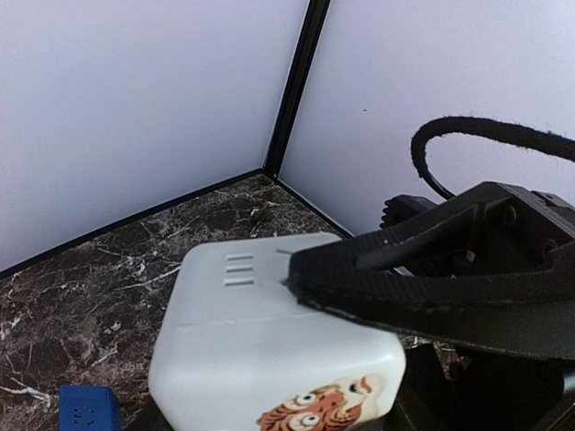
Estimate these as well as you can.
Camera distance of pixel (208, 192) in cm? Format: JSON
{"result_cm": 62.7}
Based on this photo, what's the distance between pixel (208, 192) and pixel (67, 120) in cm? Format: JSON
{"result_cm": 32.6}
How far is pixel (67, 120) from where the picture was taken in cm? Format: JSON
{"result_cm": 34.6}
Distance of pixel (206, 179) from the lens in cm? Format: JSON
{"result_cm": 65.0}
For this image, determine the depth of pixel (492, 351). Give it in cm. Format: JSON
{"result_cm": 5.5}
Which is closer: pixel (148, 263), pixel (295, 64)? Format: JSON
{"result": "pixel (148, 263)"}
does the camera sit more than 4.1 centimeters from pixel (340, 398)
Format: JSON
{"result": true}
